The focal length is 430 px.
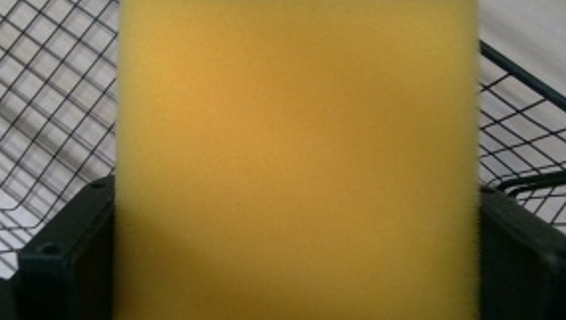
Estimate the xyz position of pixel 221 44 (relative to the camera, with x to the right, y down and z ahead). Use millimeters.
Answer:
(-11, -20, 75)

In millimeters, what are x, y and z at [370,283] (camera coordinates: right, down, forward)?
(15, 22, 78)

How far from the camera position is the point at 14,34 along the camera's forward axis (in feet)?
0.654

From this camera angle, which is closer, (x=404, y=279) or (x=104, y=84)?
(x=404, y=279)

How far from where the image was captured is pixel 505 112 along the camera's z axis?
21.3cm

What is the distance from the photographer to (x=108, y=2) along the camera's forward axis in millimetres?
203

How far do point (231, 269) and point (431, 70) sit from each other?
0.163 ft

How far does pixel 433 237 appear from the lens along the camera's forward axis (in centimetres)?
8.0

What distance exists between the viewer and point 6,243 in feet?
0.610

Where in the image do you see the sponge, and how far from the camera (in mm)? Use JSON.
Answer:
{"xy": [298, 197], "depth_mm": 77}

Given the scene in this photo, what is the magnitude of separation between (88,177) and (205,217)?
0.465 ft

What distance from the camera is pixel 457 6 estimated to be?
0.256 feet

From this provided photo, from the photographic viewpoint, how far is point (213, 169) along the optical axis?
7.5 centimetres

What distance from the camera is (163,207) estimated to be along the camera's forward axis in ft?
0.247

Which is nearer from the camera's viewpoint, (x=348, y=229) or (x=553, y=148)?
(x=348, y=229)

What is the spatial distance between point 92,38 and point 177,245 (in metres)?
0.164

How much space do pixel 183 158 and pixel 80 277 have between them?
26 millimetres
